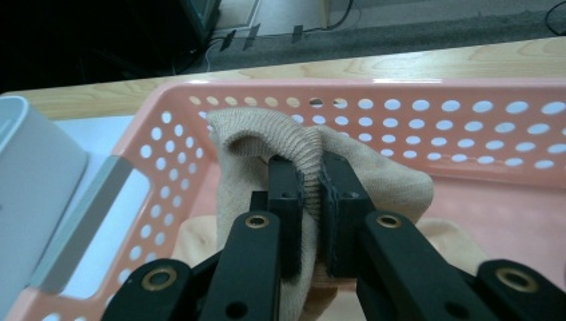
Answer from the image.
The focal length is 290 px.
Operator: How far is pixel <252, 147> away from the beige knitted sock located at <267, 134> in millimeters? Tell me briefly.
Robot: About 9mm.
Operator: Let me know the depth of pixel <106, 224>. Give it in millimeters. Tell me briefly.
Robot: About 258mm from the camera.
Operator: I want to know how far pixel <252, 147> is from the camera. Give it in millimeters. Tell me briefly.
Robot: Its depth is about 93mm.
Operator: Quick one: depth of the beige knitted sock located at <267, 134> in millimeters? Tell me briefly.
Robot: The beige knitted sock located at <267, 134> sits about 87mm away.
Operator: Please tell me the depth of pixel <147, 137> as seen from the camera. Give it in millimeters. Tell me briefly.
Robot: Pixel <147, 137> sits about 196mm away.
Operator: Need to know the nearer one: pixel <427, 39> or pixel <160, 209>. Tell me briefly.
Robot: Pixel <160, 209> is closest.
